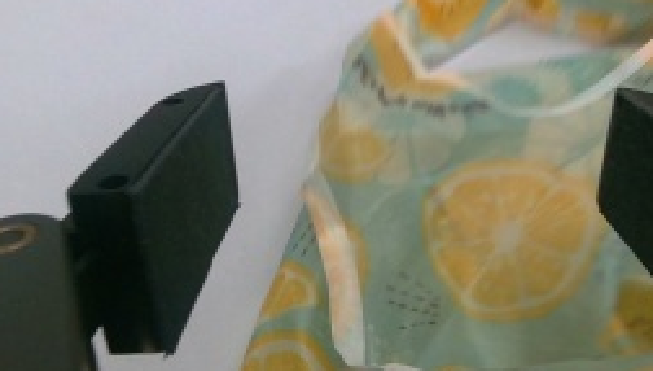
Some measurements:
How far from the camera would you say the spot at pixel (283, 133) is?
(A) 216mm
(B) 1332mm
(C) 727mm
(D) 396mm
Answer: A
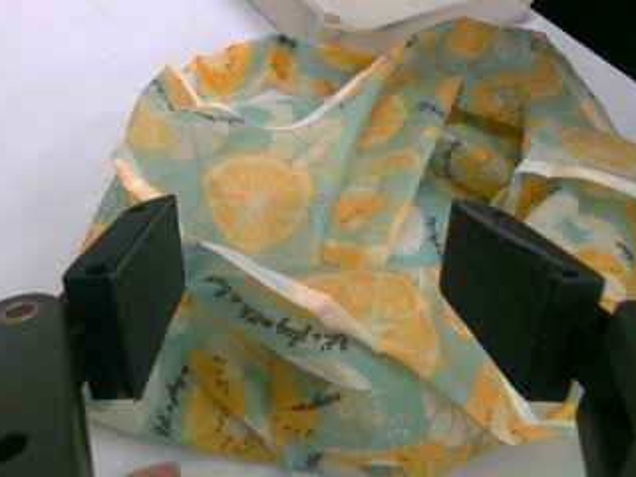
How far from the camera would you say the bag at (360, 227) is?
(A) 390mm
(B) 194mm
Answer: B
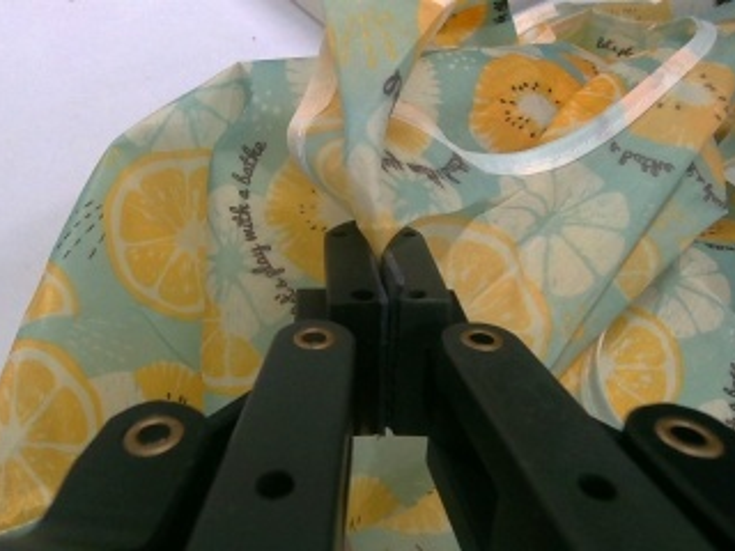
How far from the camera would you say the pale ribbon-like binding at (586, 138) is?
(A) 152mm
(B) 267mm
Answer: A
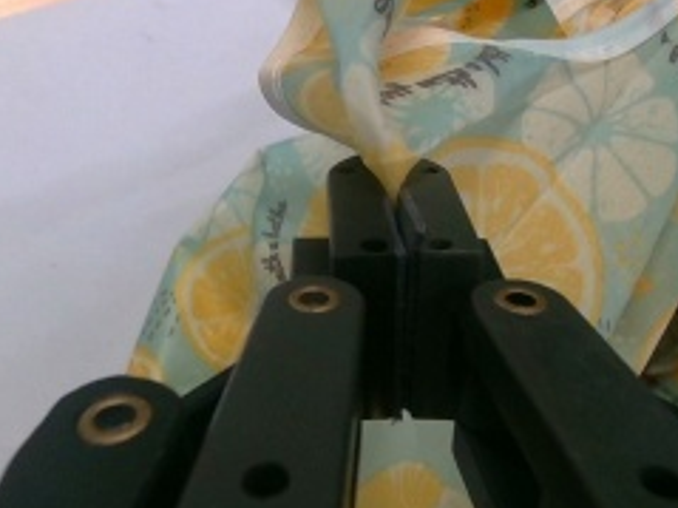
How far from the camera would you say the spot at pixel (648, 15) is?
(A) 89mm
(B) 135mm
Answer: B
